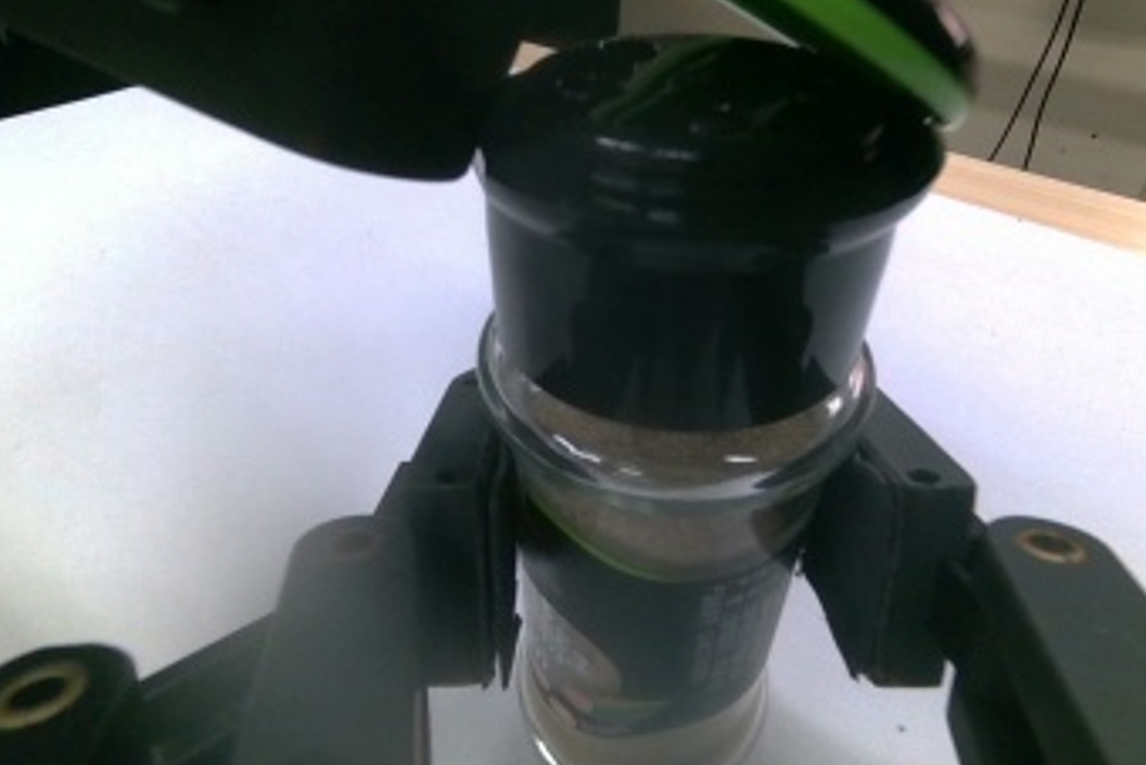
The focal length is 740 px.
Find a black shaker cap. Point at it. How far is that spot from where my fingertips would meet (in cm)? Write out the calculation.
Where the fingertips would meet: pixel (646, 419), depth ~ 11.2 cm
Black shaker cap: pixel (706, 170), depth ~ 4.8 cm
Forward = object depth - fingertip depth = 4.8 - 11.2 = -6.4 cm
Right of the fingertips ~ -0.1 cm
Down from the fingertips ~ -2.0 cm
Total distance = sqrt(forward**2 + right**2 + down**2) = sqrt((-6.4)**2 + (-0.1)**2 + (-2.0)**2) = 6.7 cm
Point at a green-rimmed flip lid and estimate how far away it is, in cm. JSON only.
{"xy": [864, 15], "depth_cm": 6.0}
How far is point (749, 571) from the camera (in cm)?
7.1
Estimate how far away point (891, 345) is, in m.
0.208
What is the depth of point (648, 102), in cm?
5.3
